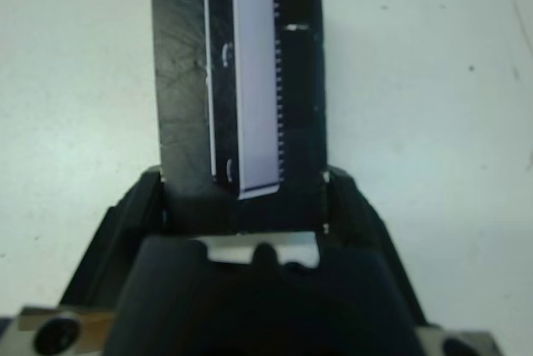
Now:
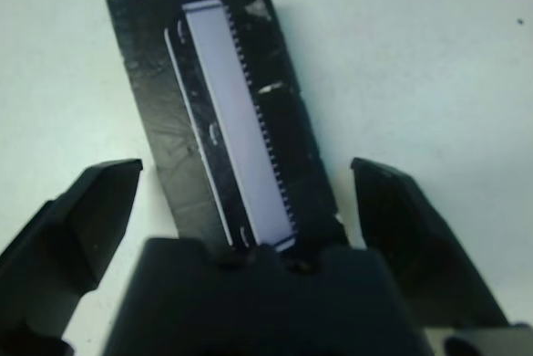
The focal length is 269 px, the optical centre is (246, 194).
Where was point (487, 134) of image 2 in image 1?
[432, 159]
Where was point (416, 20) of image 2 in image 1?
[392, 57]
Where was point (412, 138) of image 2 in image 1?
[375, 146]
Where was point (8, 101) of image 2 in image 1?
[10, 10]
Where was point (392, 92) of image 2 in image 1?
[366, 106]
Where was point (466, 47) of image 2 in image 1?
[425, 88]
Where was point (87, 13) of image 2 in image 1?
out of view
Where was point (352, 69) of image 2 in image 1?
[339, 78]
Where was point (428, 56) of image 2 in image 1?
[397, 86]
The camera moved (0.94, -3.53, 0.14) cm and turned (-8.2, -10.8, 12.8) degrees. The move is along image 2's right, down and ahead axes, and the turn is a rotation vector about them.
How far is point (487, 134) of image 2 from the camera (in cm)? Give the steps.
Match in image 1: (432, 159)
Lens distortion: small
Corrected for the turn = (432, 159) rotated by (8.2, 10.8, -12.8) degrees = (510, 53)
Shift in y = 53 - 134 = -81 px
Pixels from centre = 53 - 194 = -141 px
Depth = (focal length * move down - pixels from centre * move ahead) / shift = (269 * (-3.53) - (-141) * 0.14) / (-81) = (-949.57 - (-19.74)) / (-81) = -929.83 / (-81) = 11.5 cm
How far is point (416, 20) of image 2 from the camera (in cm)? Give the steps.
Match in image 1: (392, 57)
Lens distortion: small
Corrected for the turn = (392, 57) rotated by (8.2, 10.8, -12.8) degrees = (437, -62)
Shift in y = -62 - 20 = -82 px
Pixels from centre = -62 - 194 = -256 px
Depth = (focal length * move down - pixels from centre * move ahead) / shift = (269 * (-3.53) - (-256) * 0.14) / (-82) = (-949.57 - (-35.84)) / (-82) = -913.73 / (-82) = 11.1 cm
